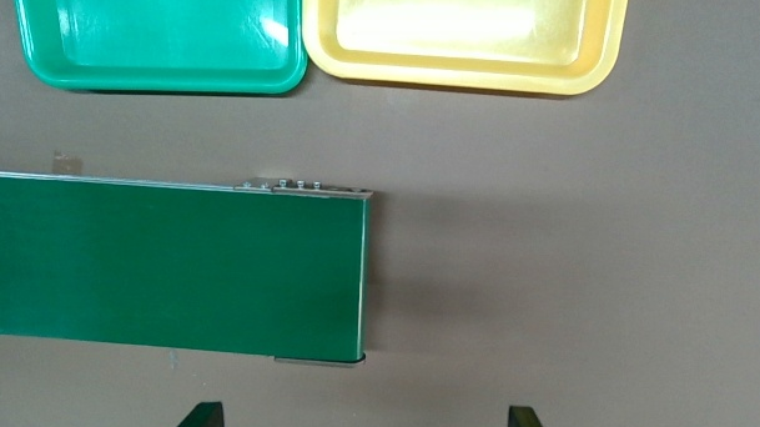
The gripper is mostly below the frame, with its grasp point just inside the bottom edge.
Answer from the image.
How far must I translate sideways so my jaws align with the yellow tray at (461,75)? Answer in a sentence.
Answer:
Seen from the wrist camera, the yellow tray at (461,75) is offset from the fingertips by 63mm right.
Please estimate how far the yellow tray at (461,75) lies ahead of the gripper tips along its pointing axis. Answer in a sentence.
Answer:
Only counting the approach direction, the yellow tray at (461,75) is forward of the fingertip plane by 270mm.
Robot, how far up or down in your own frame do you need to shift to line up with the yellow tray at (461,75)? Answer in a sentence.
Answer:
In end-effector coordinates, the vertical delta from the gripper's pointing axis to the yellow tray at (461,75) is 172mm up.
